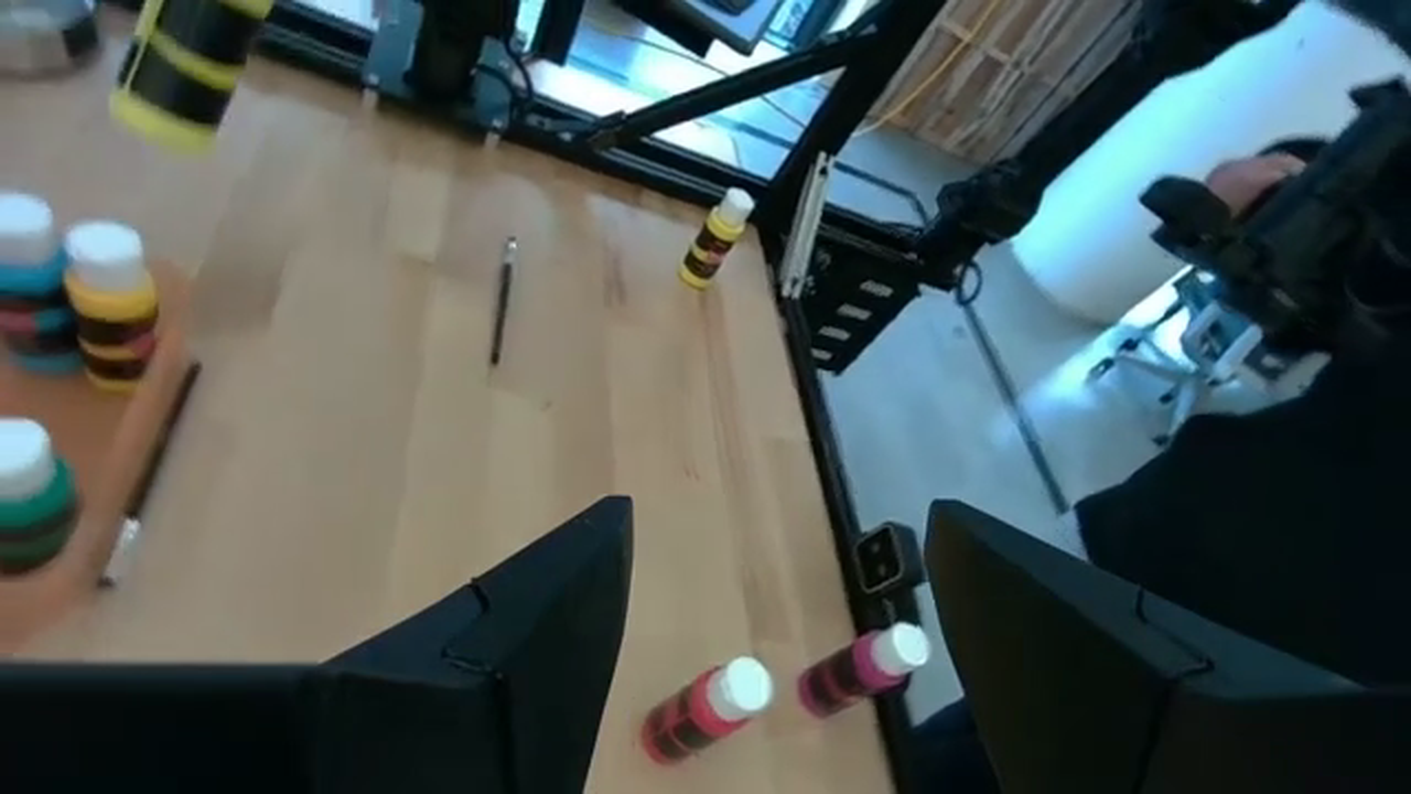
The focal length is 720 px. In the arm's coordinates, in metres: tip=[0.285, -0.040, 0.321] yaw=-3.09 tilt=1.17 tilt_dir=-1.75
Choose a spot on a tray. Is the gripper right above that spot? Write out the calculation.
Tray: pixel (84, 409)
Spot straight below the gripper: below the picture
Offset right in the picture: about -0.221 m
Offset up in the picture: about 0.197 m
Picture right, in the arm's axes = (cos(yaw), sin(yaw)) = (cos(-3.09), sin(-3.09)) = (-0.999, -0.052)
Picture up, in the arm's axes = (-sin(yaw), cos(yaw)) = (0.052, -0.999)
Move = offset right * picture right + offset up * picture up = -0.221 * (-0.999, -0.052) + 0.197 * (0.052, -0.999) = (0.231, -0.185) m
New position = tip + move = (0.285, -0.040) + (0.231, -0.185) = (0.516, -0.225) m
Length of the move = sqrt(0.231^2 + (-0.185)^2) = 0.296 m
Lined up (within 0.02 m)? 0.296 >= 0.02, so no
